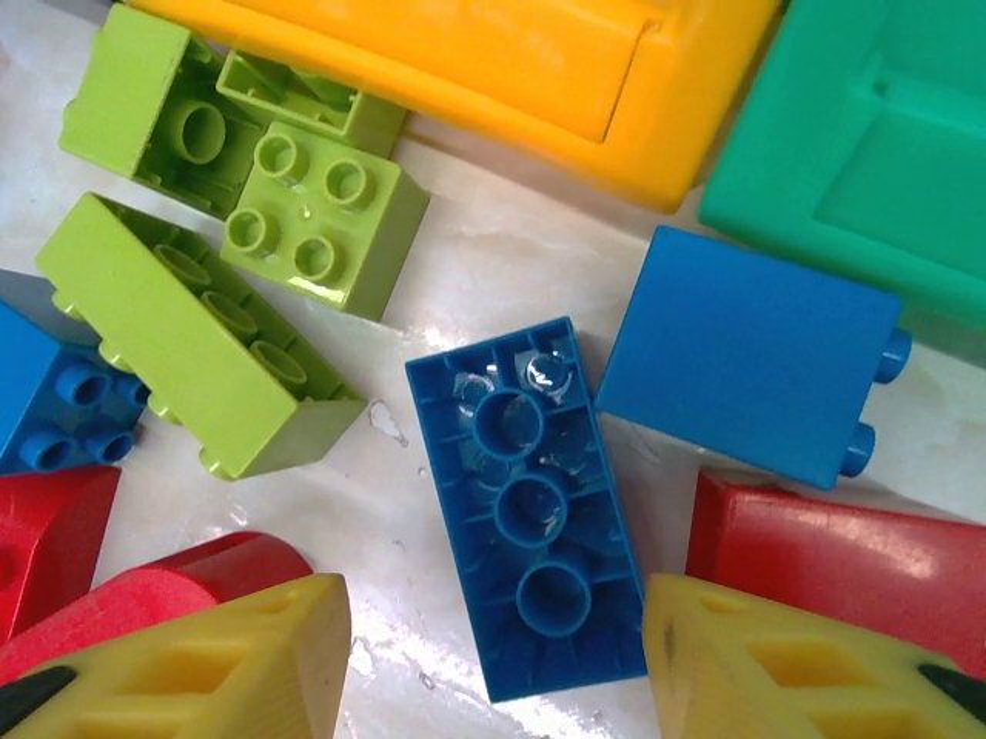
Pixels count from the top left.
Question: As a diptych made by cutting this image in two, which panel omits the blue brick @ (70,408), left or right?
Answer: Right

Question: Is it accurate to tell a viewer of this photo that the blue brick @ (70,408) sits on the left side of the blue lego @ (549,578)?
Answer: Yes

